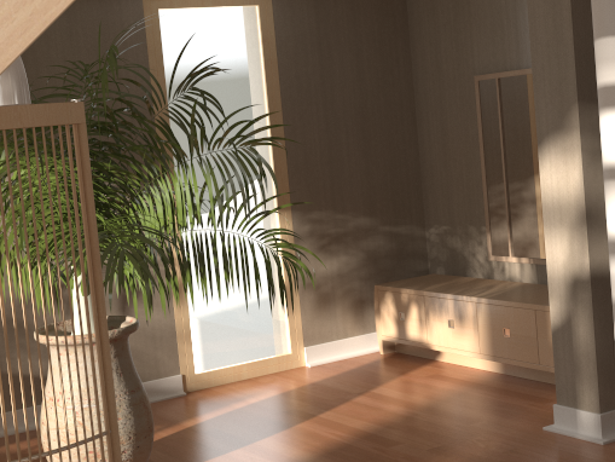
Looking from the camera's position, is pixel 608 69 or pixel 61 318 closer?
pixel 608 69

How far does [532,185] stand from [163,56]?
2.33 metres

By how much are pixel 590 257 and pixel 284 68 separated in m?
2.58

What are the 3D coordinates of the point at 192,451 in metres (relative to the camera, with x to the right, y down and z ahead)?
(-0.56, 1.08, 5.24)

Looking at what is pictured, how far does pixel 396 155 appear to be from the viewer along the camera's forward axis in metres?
7.29

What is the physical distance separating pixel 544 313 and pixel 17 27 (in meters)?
5.01

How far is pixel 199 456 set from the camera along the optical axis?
5154 mm

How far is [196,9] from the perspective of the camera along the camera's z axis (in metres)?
6.42

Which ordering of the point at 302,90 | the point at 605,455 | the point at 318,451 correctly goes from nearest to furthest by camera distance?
1. the point at 605,455
2. the point at 318,451
3. the point at 302,90

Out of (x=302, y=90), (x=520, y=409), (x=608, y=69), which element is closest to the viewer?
(x=608, y=69)

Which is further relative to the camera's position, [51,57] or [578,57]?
[51,57]

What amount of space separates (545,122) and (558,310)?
2.83 feet

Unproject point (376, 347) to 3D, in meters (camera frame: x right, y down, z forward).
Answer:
(0.45, 0.77, 7.23)

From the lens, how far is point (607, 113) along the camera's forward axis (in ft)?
11.4

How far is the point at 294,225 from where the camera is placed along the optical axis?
6.85m

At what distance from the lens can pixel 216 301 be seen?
21.5ft

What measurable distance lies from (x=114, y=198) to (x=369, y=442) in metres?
1.68

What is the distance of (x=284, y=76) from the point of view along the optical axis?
6.77m

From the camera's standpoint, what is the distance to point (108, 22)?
608 cm

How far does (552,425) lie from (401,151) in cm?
259

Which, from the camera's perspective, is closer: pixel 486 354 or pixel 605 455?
pixel 605 455

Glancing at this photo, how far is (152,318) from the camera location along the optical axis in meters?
6.30

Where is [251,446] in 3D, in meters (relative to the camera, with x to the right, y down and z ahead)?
(-0.27, 1.05, 5.26)
